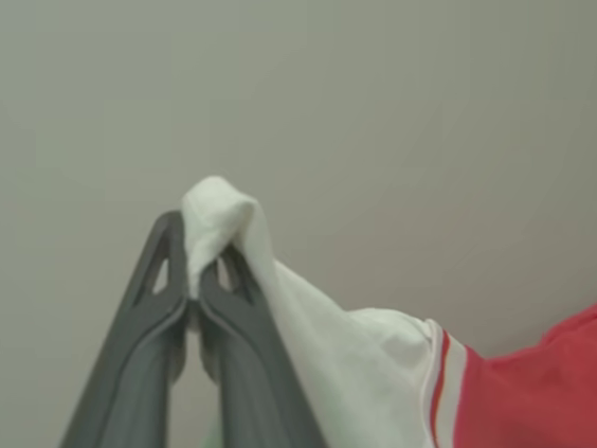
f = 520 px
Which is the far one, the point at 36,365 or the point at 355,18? the point at 355,18
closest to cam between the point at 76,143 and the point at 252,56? the point at 76,143
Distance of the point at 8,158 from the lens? around 25.7 centimetres
